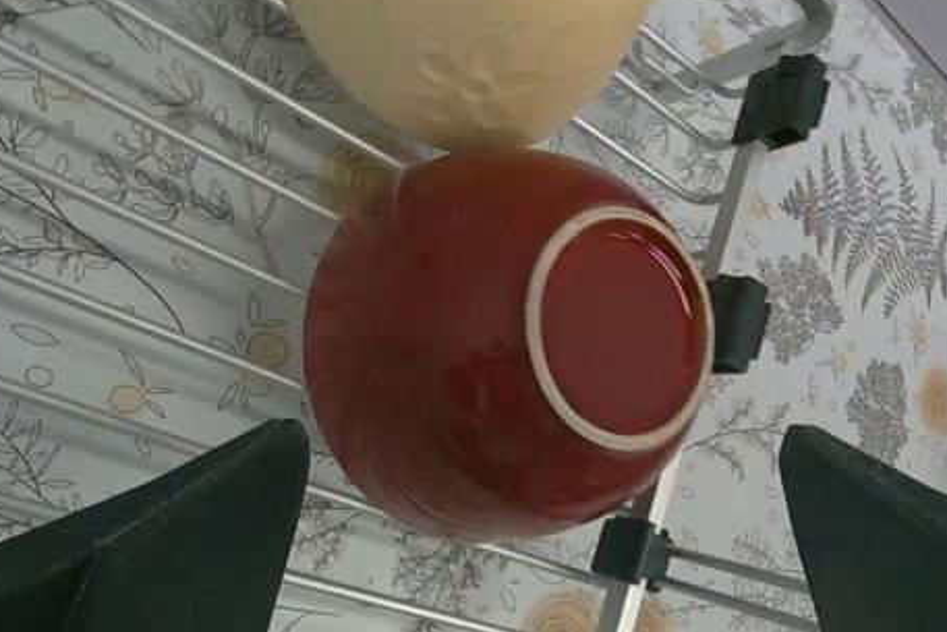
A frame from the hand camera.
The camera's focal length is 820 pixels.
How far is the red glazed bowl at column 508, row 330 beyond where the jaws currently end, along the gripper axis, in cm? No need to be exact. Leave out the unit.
3

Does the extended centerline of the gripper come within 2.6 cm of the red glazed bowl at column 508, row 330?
yes

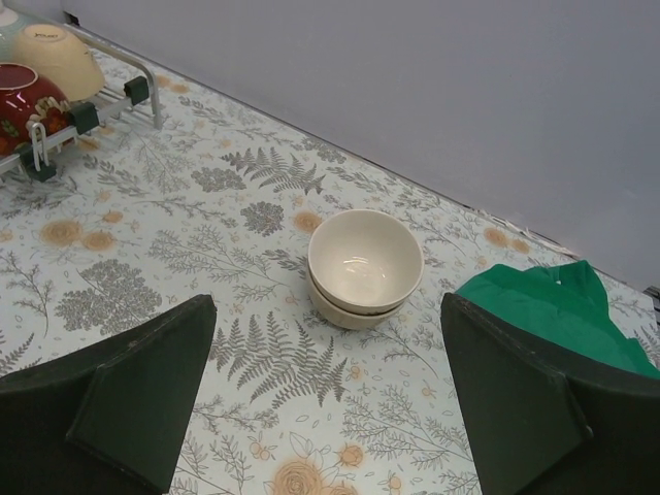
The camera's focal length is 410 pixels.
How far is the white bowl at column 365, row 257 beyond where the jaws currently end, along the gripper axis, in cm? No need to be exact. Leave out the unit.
21

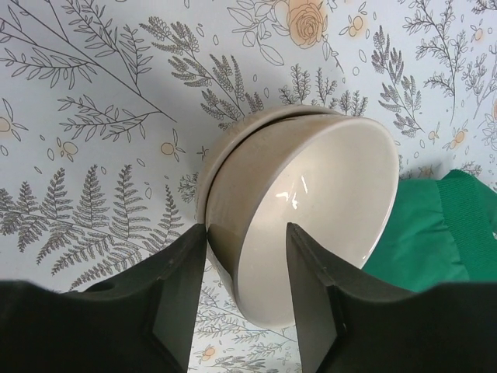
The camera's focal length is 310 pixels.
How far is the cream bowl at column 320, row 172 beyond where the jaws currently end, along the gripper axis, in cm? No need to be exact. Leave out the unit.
5

